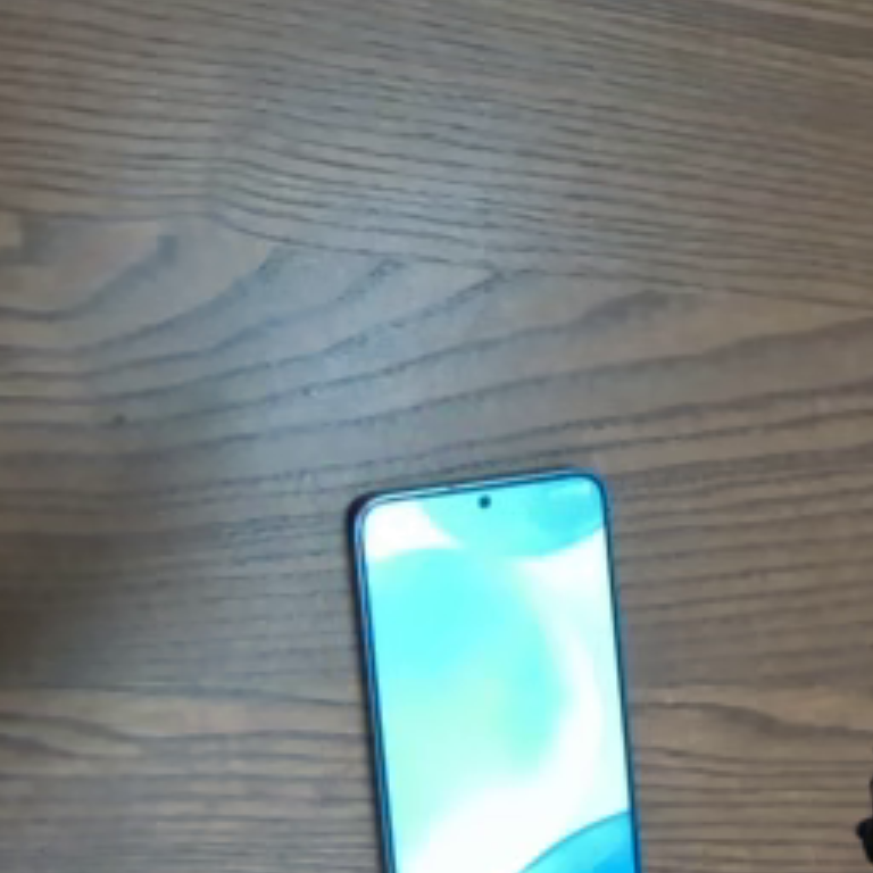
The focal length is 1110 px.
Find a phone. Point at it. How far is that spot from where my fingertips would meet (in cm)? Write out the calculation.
Where the fingertips would meet: pixel (366, 758), depth ≈ 9.5 cm
Phone: pixel (479, 554), depth ≈ 30.9 cm
Ahead = object depth - fingertip depth = 30.9 - 9.5 = 21.4 cm
Right of the fingertips ≈ 2.9 cm
Down from the fingertips ≈ 1.9 cm
Total distance = sqrt(ahead^2 + right^2 + down^2) = sqrt(21.4^2 + 2.9^2 + 1.9^2) = 21.7 cm
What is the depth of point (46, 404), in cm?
28.8
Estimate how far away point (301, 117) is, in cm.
30.6
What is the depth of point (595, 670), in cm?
31.7
